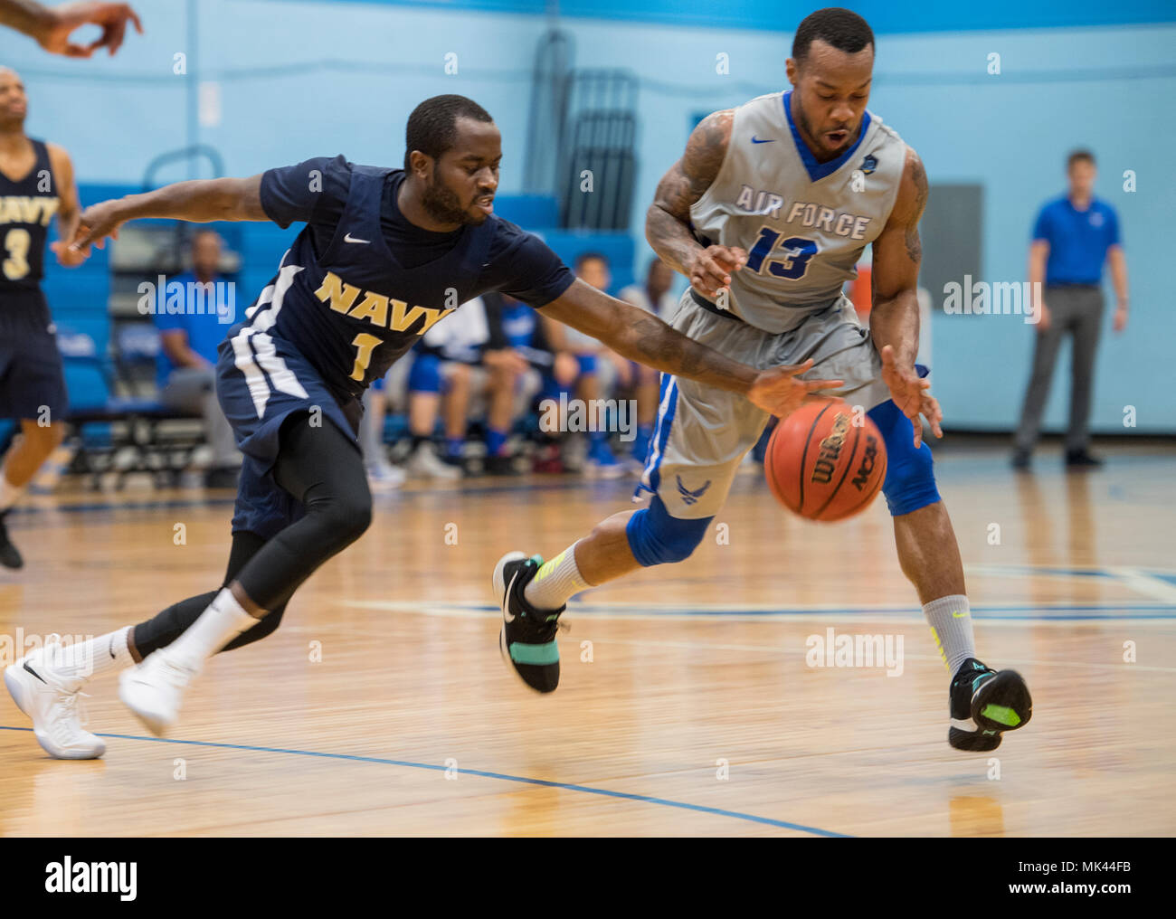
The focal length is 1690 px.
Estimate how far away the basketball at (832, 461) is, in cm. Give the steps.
Edges: (764, 461), (887, 461)
True size: about 28.7 cm
Size in the image = 887 - 764 = 123 px
Distance from the camera = focal length * true size / size in the image = 1690 * 28.7 / 123 = 394.3 cm
